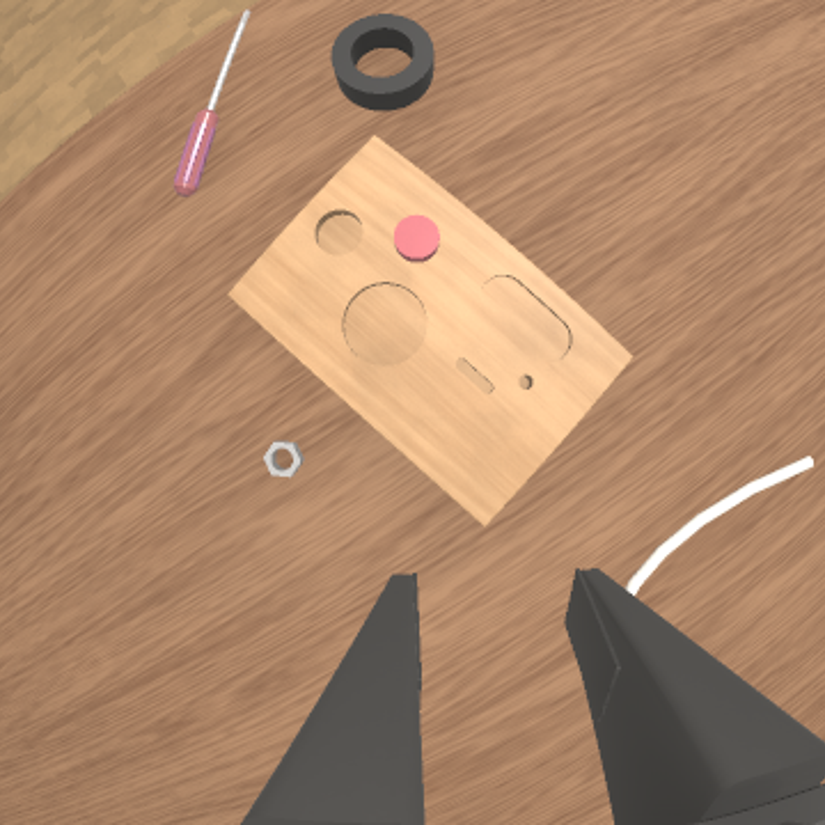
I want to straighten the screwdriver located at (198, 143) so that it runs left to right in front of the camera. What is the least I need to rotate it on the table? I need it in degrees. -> 77 deg
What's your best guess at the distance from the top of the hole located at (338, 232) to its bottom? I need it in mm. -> 8 millimetres
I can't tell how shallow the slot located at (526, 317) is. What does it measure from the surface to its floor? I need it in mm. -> 4 millimetres
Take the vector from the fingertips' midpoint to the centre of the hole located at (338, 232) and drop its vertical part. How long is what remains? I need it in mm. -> 128 millimetres
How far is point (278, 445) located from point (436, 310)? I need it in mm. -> 97 millimetres
